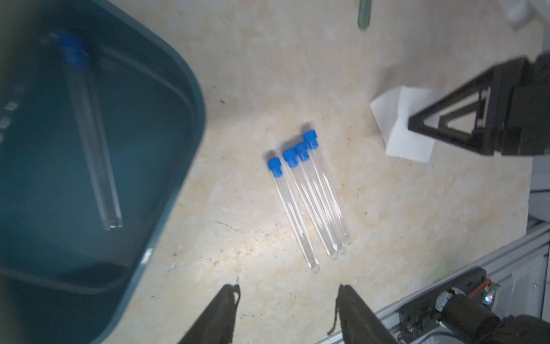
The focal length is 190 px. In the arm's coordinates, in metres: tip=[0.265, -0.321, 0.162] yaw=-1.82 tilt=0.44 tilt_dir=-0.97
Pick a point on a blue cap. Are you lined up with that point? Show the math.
Blue cap: pixel (310, 136)
Where the gripper would land: (245, 209)
Error right in the image ≈ 0.078 m
Error up in the image ≈ 0.081 m
Image right, in the arm's axes = (cos(yaw), sin(yaw)) = (cos(-1.82), sin(-1.82)) = (-0.247, -0.969)
Image up, in the arm's axes = (-sin(yaw), cos(yaw)) = (0.969, -0.247)
Move = error right × image right + error up × image up = 0.078 × (-0.247, -0.969) + 0.081 × (0.969, -0.247) = (0.059, -0.096) m
Target = tip + move = (0.265, -0.321) + (0.059, -0.096) = (0.324, -0.417) m
Distance to move = √(0.059² + (-0.096)²) = 0.113 m
Lined up (within 0.02 m)? 0.113 ≥ 0.02, so no
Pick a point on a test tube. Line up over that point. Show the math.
Test tube: pixel (273, 164)
Where the gripper would land: (245, 209)
Error right in the image ≈ 0.033 m
Error up in the image ≈ 0.051 m
Image right, in the arm's axes = (cos(yaw), sin(yaw)) = (cos(-1.82), sin(-1.82)) = (-0.247, -0.969)
Image up, in the arm's axes = (-sin(yaw), cos(yaw)) = (0.969, -0.247)
Move = error right × image right + error up × image up = 0.033 × (-0.247, -0.969) + 0.051 × (0.969, -0.247) = (0.041, -0.045) m
Target = tip + move = (0.265, -0.321) + (0.041, -0.045) = (0.306, -0.366) m
Distance to move = √(0.041² + (-0.045)²) = 0.061 m
Already lined up (within 0.02 m)? 0.061 ≥ 0.02, so no
